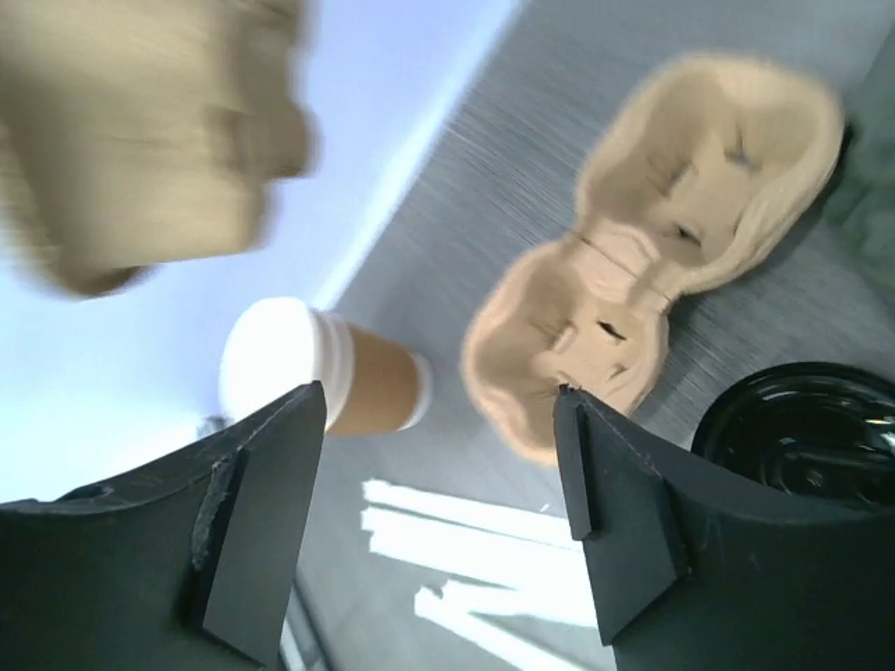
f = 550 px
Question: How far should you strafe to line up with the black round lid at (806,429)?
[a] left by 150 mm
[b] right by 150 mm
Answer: [b]

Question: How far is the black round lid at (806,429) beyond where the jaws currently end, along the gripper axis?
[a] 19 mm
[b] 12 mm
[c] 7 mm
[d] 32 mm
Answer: [d]

